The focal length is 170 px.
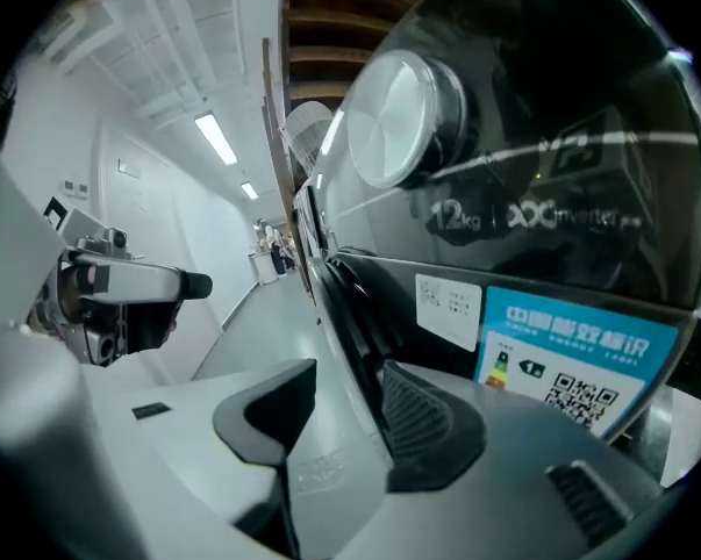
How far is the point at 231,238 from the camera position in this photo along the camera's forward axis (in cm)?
294.7

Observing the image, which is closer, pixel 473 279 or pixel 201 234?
pixel 473 279

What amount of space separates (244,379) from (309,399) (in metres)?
0.040

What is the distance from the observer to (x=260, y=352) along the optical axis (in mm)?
1366

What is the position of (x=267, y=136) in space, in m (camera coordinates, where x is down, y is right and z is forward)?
(-1.483, -0.860, 1.418)

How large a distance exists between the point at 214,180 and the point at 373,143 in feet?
12.755

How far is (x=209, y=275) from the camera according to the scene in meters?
1.884

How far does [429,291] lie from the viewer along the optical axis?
3.48 inches

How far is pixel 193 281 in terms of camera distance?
111mm

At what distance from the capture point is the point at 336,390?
0.862 m

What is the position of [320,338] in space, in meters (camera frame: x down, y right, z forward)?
(0.473, -0.244, 1.367)

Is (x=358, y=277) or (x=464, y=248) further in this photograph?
(x=358, y=277)

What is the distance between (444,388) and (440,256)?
6.2cm

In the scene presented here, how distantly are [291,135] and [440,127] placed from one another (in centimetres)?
124.3

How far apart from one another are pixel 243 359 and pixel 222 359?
0.899 ft

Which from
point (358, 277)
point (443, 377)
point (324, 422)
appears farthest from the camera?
point (324, 422)

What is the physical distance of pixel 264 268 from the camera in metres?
3.930

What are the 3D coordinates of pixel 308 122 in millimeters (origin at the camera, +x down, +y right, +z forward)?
(-905, -244, 793)

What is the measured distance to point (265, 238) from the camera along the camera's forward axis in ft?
12.914

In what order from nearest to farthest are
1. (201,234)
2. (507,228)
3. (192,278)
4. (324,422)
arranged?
(507,228)
(192,278)
(324,422)
(201,234)

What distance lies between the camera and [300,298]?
2395 millimetres

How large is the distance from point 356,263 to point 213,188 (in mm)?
3658

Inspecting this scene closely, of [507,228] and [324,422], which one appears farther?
[324,422]
